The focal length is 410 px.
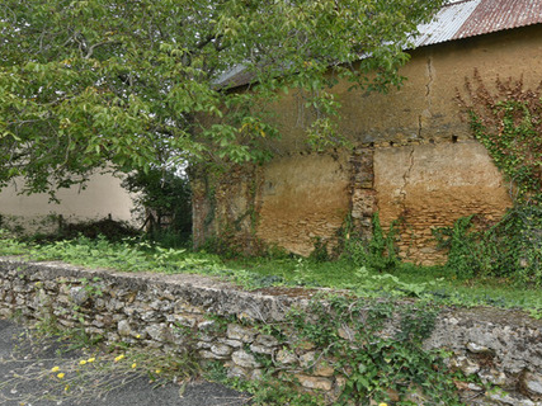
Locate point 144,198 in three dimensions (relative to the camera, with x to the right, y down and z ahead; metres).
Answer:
(-3.97, -0.13, 13.49)

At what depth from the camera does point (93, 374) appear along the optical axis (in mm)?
3422

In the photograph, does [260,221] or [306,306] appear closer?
[306,306]

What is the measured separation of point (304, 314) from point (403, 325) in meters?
0.67

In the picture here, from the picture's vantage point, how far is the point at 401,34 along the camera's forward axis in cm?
656

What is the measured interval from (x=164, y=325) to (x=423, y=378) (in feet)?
6.97

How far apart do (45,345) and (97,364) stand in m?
0.89

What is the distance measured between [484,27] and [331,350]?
712 cm

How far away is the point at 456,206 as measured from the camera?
753cm

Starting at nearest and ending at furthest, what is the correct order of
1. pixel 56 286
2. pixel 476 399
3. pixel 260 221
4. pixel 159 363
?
1. pixel 476 399
2. pixel 159 363
3. pixel 56 286
4. pixel 260 221

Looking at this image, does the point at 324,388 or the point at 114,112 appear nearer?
the point at 324,388

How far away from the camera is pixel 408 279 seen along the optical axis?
7126 millimetres

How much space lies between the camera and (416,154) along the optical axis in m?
7.96

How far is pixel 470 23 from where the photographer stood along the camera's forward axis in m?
7.79

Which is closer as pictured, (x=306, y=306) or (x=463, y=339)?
(x=463, y=339)

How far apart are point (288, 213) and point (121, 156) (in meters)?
4.13

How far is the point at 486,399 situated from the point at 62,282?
13.0ft

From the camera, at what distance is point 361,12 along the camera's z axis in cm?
594

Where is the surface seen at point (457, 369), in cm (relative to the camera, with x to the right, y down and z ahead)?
(111, 99, 236)

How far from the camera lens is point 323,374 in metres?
2.75

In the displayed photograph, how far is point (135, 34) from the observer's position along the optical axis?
23.5 feet

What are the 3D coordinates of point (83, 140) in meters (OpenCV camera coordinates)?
(-3.26, -1.10, 7.57)

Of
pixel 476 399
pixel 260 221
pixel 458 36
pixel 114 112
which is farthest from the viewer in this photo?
pixel 260 221
